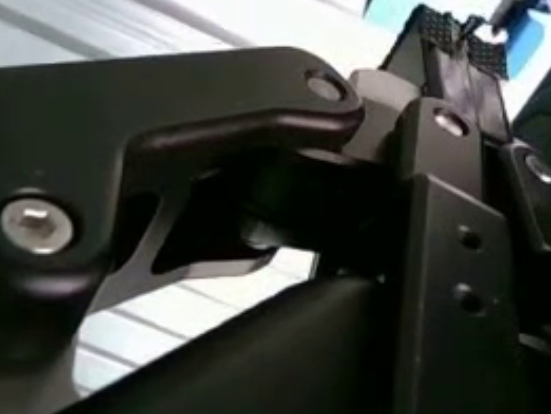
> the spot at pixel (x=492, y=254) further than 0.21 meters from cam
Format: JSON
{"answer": false}
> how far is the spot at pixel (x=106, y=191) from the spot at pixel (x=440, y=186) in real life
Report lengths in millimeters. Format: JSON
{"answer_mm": 39}
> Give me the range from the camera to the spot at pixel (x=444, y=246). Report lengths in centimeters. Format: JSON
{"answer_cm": 8.9}
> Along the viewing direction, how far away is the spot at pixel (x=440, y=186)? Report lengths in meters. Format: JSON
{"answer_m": 0.099}
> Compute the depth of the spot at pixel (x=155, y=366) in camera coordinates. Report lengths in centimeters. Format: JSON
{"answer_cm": 7.5}
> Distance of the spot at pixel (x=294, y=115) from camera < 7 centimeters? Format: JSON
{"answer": false}
